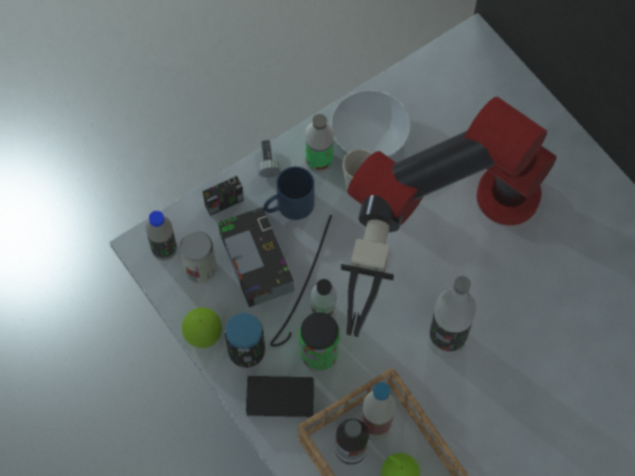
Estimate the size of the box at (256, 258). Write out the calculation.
True span: about 18.3 cm
Edges: (240, 216), (272, 297)
Span in the image = sqrt((272 - 240)^2 + (297 - 216)^2) = 87 px
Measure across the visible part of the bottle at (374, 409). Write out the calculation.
True span: about 5.8 cm
Edges: (362, 408), (393, 413)
Span in the image = sqrt((393 - 362)^2 + (413 - 408)^2) = 31 px
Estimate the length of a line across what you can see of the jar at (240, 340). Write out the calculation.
True span: about 7.3 cm
Edges: (226, 342), (264, 338)
Span in the image = sqrt((264 - 226)^2 + (342 - 338)^2) = 38 px
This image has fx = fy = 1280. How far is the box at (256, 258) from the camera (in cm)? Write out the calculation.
Distance from the camera = focal length * true span / span in the image = 1280 * 18.3 / 87 = 269.2 cm
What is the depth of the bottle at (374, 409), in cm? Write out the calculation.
Distance from the camera = focal length * true span / span in the image = 1280 * 5.8 / 31 = 239.5 cm
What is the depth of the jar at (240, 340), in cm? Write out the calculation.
Distance from the camera = focal length * true span / span in the image = 1280 * 7.3 / 38 = 245.9 cm
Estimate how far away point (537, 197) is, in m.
2.675
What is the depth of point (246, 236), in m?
2.610
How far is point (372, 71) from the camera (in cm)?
363.3
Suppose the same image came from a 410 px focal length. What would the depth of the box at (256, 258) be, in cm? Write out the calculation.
Distance from the camera = focal length * true span / span in the image = 410 * 18.3 / 87 = 86.2 cm
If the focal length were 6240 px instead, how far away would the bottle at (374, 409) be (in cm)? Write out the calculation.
Distance from the camera = focal length * true span / span in the image = 6240 * 5.8 / 31 = 1167.5 cm
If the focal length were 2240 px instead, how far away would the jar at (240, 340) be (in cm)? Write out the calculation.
Distance from the camera = focal length * true span / span in the image = 2240 * 7.3 / 38 = 430.3 cm
